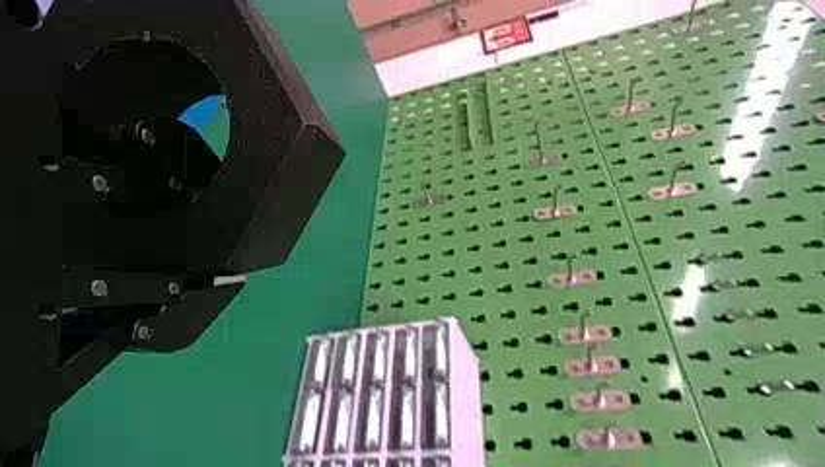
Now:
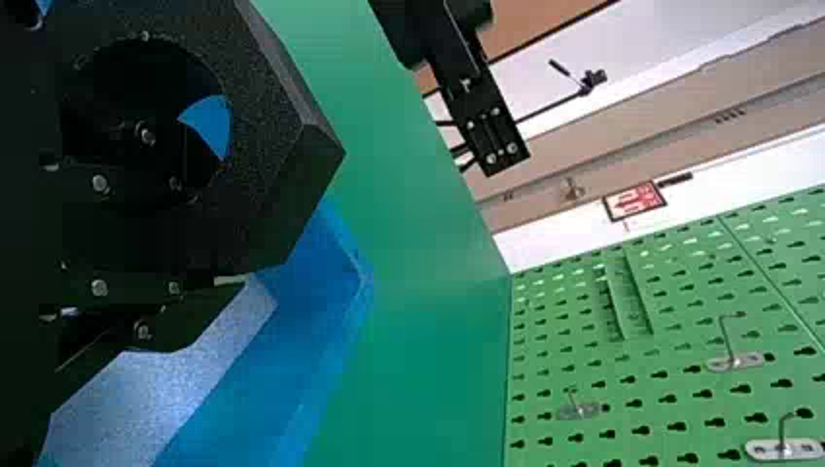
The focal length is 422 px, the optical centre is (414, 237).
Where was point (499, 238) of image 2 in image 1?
[384, 66]
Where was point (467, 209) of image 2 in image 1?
[346, 26]
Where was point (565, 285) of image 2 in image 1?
[433, 106]
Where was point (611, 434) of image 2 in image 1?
[451, 214]
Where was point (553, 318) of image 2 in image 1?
[420, 133]
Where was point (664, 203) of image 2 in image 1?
[530, 38]
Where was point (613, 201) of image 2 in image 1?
[489, 34]
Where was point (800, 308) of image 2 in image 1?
[594, 122]
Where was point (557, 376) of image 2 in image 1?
[417, 178]
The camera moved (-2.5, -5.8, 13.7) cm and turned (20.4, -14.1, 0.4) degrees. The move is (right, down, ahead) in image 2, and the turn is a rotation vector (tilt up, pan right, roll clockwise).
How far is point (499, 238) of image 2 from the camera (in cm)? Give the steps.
Same point in image 1: (384, 66)
Lens distortion: small
Corrected for the turn = (384, 66) rotated by (-20.4, 14.1, -0.4) degrees = (488, 224)
Parallax in y = 224 - 238 = -14 px
Pixels from centre = 224 - 237 = -13 px
Depth = (focal length * move down - pixels from centre * move ahead) / parallax = (422 * (-5.8) - (-13) * 13.7) / (-14) = (-2447.6 - (-178.1)) / (-14) = -2269.5 / (-14) = 162.1 cm
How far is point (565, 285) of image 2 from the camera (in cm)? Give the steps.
Same point in image 1: (433, 106)
Lens distortion: small
Corrected for the turn = (433, 106) rotated by (-20.4, 14.1, -0.4) degrees = (538, 258)
Parallax in x = 538 - 565 = -27 px
Pixels from centre = 538 - 414 = 124 px
Depth = (focal length * move right - pixels from centre * move ahead) / parallax = (422 * (-2.5) - 124 * 13.7) / (-27) = (-1055 - 1698.8) / (-27) = -2753.8 / (-27) = 102.0 cm
